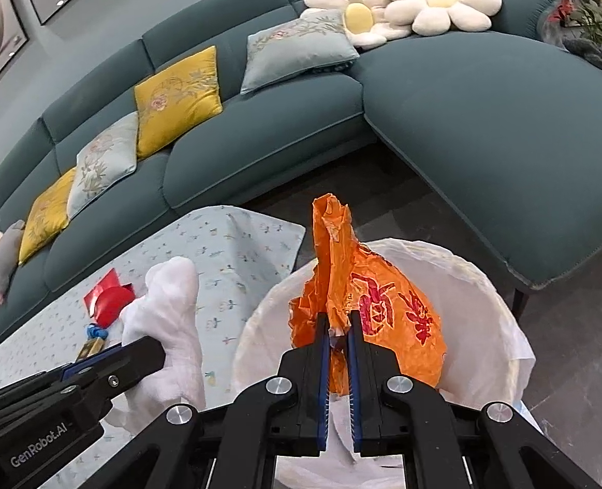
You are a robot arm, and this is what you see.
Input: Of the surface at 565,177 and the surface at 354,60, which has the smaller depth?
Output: surface at 565,177
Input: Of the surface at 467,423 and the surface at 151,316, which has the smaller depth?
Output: surface at 467,423
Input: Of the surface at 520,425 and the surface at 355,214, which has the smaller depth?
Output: surface at 520,425
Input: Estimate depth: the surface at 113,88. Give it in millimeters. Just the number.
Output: 1246
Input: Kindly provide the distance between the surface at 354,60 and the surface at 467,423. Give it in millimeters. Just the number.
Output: 1197
